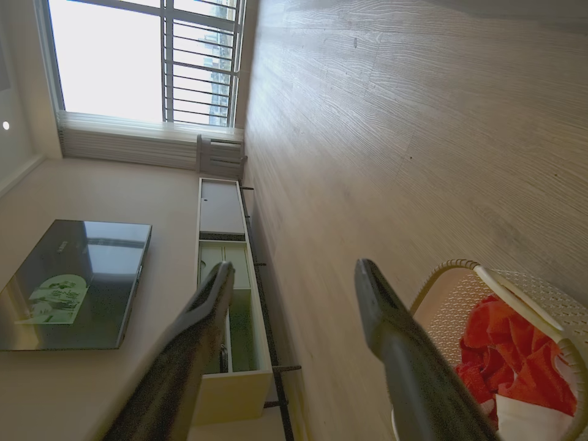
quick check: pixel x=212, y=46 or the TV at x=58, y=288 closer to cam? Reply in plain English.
Of pixel x=212, y=46 and the TV at x=58, y=288, the one in front from the camera's view is the TV at x=58, y=288.
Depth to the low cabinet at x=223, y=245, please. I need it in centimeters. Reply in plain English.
From the lens, the low cabinet at x=223, y=245 is about 204.5 cm away.
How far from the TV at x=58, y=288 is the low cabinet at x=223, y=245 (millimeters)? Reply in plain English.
The real-world distance between the low cabinet at x=223, y=245 and the TV at x=58, y=288 is approximately 1084 mm.
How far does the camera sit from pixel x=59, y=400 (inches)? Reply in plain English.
Seen from the camera, pixel x=59, y=400 lies at a depth of 56.9 in.
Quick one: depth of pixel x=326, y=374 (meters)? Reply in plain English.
The depth of pixel x=326, y=374 is 1.190 m.
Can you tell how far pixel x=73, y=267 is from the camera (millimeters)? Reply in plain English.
Pixel x=73, y=267 has a depth from the camera of 2072 mm.
